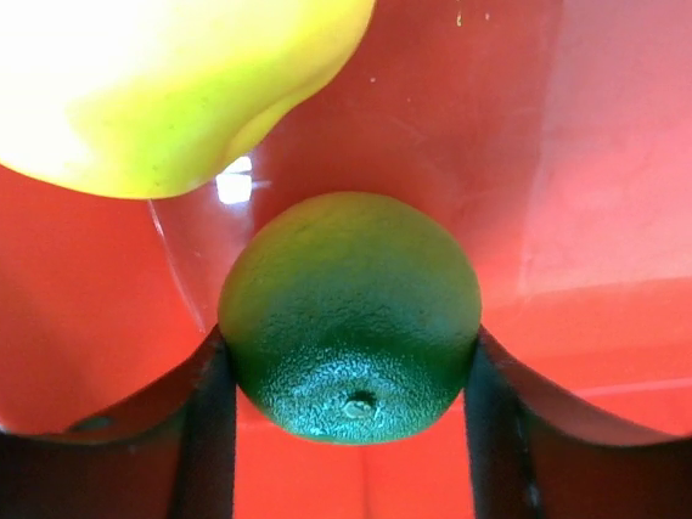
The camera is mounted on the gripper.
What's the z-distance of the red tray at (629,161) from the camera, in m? 0.148 m
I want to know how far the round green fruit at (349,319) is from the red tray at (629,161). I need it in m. 0.107 m
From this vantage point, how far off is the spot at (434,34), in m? 0.124 m
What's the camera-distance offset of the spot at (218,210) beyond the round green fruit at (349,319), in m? 0.048 m
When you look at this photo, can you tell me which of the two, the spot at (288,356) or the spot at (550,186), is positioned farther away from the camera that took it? the spot at (550,186)
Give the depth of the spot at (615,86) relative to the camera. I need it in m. 0.133 m
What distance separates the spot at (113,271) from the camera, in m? 0.146 m
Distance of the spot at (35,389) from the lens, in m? 0.120 m
